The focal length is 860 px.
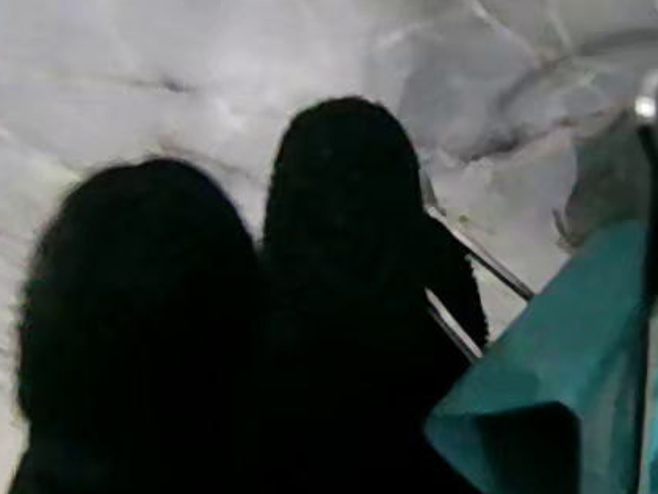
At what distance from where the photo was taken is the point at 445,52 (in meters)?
0.10

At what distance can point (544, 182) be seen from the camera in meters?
0.12

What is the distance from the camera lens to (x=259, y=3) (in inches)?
4.12

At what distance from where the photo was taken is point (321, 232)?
0.10m

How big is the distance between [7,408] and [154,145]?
20.2 centimetres

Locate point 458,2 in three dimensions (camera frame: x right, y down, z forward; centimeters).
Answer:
(1.5, -2.7, 9.6)

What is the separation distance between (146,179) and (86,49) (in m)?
0.05

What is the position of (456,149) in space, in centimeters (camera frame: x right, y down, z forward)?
(1.8, -1.3, 11.9)

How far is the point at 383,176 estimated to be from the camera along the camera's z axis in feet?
0.33

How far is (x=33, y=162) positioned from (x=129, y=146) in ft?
0.07

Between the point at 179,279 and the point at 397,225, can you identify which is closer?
the point at 179,279

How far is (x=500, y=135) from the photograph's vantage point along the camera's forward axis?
0.11 m

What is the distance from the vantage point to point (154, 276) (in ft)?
0.25

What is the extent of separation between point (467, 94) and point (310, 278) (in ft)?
0.11

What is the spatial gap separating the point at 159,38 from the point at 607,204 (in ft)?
0.21

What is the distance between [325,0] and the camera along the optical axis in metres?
0.10

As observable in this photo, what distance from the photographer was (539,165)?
0.385 feet

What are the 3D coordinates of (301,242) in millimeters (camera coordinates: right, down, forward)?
(-2, 0, 95)
